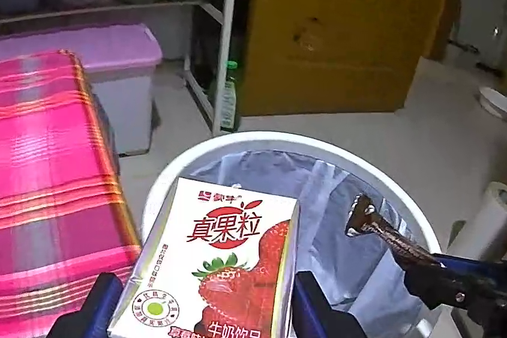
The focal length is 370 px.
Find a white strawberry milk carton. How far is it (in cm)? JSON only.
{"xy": [203, 314], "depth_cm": 9.9}
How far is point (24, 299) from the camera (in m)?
0.171
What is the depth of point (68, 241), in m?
0.205
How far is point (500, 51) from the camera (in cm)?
245.6
